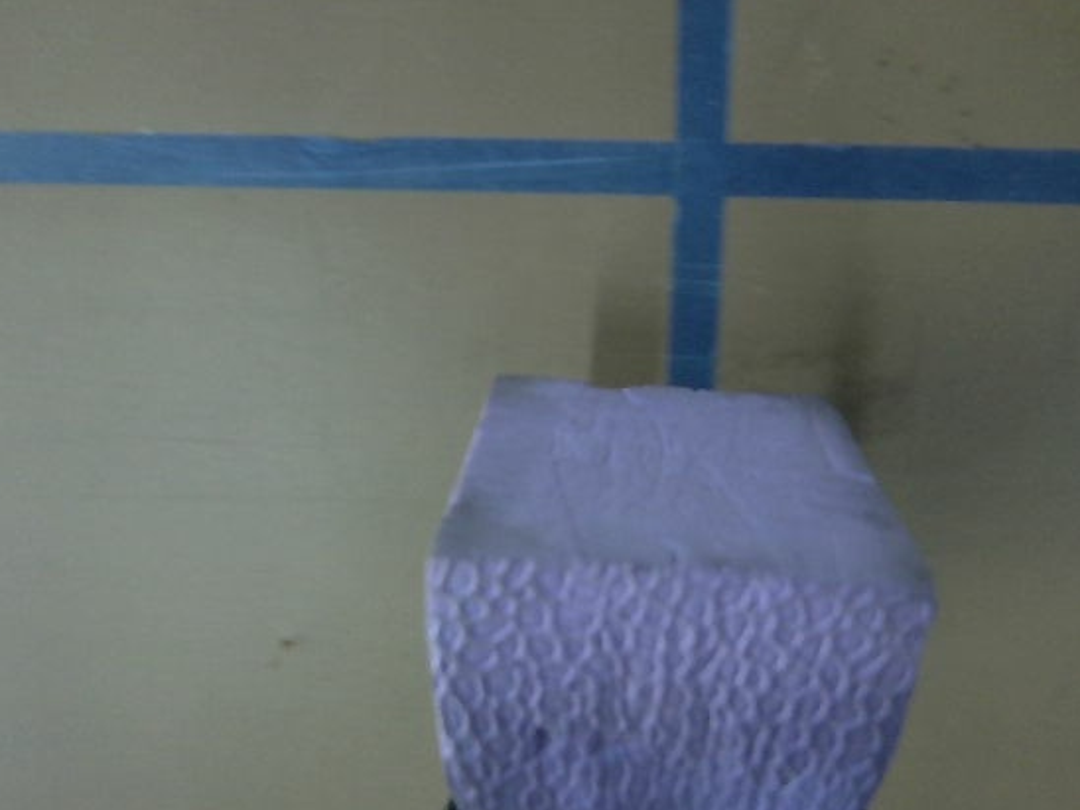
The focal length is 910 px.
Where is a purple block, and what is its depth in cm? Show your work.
Position in the image: (682, 604)
Endpoints: (432, 651), (919, 651)
Apparent span = 919 - 432 = 487 px
Real span ~ 6.0 cm
Distance = focal length * real span / apparent span = 910 * 6.0 / 487 = 11.2 cm
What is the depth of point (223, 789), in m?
0.231
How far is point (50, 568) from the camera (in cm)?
21.2
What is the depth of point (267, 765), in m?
0.228
